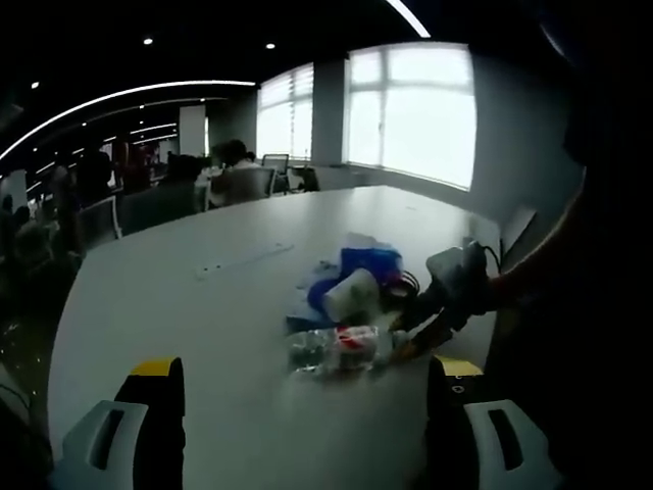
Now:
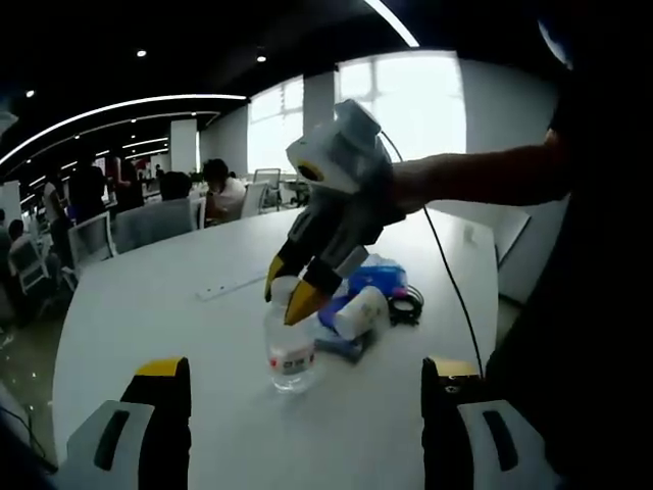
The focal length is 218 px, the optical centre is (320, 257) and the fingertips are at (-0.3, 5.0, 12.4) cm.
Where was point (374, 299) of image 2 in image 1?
[364, 282]
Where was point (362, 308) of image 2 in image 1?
[351, 290]
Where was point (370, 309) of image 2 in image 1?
[359, 292]
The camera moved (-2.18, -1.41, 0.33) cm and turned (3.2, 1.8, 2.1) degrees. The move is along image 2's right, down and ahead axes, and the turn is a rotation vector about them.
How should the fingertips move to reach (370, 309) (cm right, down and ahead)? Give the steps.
Match in image 1: (359, 292)
Lens distortion: too large to triangulate
Estimated depth ≈ 34.7 cm
Right of the camera ≈ 8.4 cm
Down from the camera ≈ 8.6 cm
Offset = (right, down, depth) - fingertips = (8.4, 8.6, 34.7) - (-0.3, 5.0, 12.4) = (8.7, 3.6, 22.3) cm
If I closed now, would that point be between the fingertips? no
